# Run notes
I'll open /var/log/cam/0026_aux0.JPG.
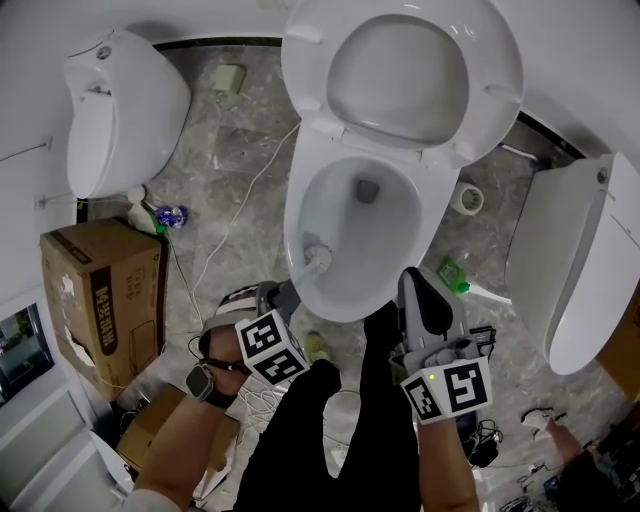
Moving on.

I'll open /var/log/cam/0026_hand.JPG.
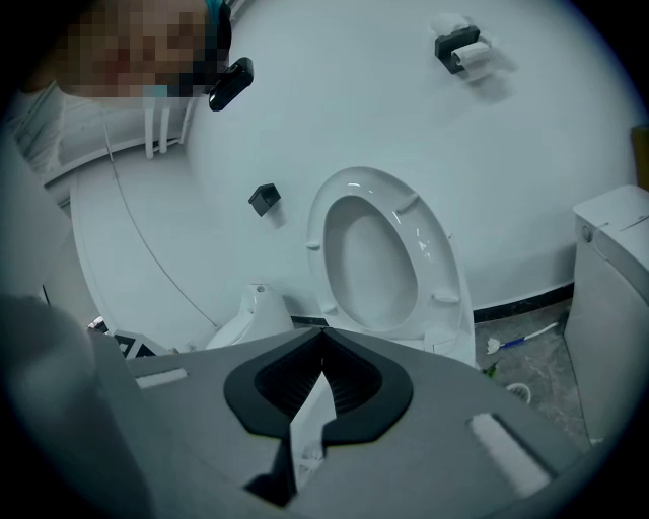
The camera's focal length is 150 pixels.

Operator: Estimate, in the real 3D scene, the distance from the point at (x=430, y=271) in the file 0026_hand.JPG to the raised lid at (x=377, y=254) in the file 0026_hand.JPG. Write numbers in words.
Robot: Thirteen centimetres
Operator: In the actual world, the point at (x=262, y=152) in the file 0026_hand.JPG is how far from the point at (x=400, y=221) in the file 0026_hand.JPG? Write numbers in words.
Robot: Ninety centimetres
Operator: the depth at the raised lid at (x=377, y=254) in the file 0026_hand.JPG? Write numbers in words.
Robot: Thirty-five centimetres
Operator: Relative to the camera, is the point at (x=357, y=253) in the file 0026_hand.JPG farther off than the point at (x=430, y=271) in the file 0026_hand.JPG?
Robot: Yes
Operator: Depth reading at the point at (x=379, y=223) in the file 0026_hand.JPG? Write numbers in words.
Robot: Thirty-three centimetres
